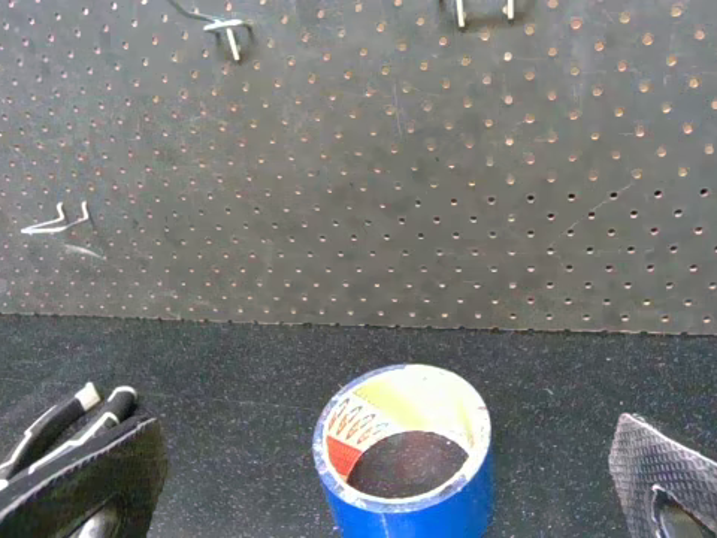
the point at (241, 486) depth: 28.9 centimeters
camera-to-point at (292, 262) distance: 40.6 centimeters
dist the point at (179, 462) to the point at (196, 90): 26.0 centimeters
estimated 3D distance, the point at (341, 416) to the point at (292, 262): 17.5 centimeters
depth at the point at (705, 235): 29.7 centimeters
